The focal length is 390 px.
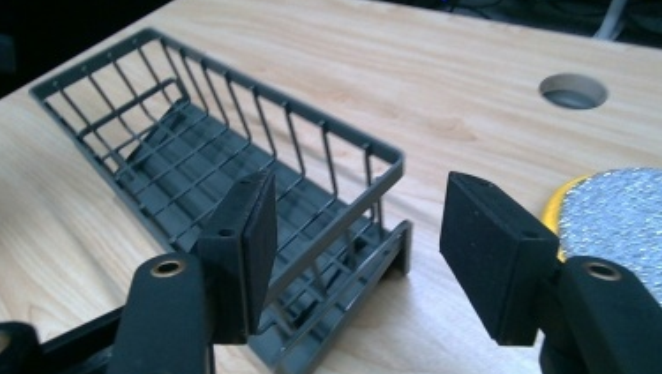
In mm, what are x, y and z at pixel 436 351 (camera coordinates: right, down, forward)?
(56, 87, 200)

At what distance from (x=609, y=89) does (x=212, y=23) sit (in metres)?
0.45

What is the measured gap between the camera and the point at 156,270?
67mm

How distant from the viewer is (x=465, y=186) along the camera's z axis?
0.311 ft

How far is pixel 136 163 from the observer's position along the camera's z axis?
290 millimetres

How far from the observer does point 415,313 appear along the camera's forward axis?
0.706ft

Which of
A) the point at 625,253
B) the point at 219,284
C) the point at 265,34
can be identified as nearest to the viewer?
the point at 219,284

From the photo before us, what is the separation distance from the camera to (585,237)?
19.8cm

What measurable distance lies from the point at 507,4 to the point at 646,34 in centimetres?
52.2

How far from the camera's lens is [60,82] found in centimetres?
24.8

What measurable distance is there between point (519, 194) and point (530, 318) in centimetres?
20.0

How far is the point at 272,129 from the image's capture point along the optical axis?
0.34 metres

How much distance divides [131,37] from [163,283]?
0.851ft

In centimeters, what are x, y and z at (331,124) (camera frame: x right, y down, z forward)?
(0.0, -2.9, 17.6)

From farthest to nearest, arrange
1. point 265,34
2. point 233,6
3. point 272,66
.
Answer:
1. point 233,6
2. point 265,34
3. point 272,66

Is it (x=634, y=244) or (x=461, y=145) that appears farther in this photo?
(x=461, y=145)

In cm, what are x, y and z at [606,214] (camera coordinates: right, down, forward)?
(14.7, 1.5, 20.4)

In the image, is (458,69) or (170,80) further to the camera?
(458,69)

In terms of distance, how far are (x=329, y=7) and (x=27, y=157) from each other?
1.217ft

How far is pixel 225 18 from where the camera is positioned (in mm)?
507

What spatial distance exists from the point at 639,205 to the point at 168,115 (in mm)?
318

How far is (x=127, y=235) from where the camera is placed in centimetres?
28.8
